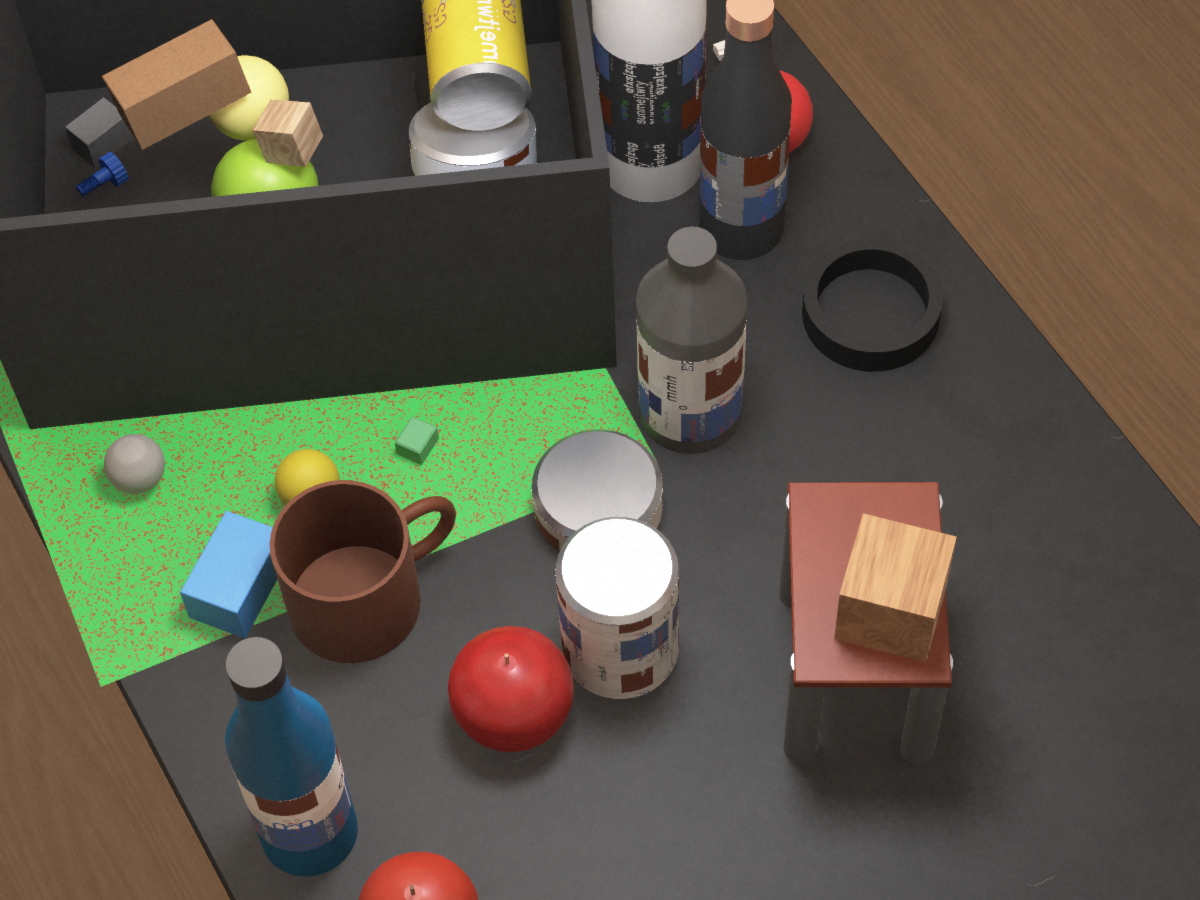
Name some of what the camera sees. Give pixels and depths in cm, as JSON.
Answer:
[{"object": "block", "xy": [98, 132], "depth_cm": 175.9}, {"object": "mug", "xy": [348, 560], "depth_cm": 160.2}]

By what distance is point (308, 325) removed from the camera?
1598mm

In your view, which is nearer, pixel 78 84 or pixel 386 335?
pixel 386 335

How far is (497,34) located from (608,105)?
0.11 meters

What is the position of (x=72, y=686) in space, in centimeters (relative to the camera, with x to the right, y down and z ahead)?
(-55.9, 25.1, 260.8)

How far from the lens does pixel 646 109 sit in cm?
166.4

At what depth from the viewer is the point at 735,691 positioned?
155.0cm

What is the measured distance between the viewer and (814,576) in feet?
4.78

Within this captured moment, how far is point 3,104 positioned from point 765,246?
0.53 meters

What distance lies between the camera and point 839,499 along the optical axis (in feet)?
4.86

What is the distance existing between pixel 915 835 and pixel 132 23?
79.9cm

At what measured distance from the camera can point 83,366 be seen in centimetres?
160.9

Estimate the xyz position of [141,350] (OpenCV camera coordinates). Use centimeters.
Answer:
(-29.8, -6.5, 160.1)

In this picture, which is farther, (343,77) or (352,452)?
(343,77)

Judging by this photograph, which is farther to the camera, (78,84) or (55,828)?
(55,828)

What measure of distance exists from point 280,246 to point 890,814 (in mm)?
513

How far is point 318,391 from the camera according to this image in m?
1.67

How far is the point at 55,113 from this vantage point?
180.5cm
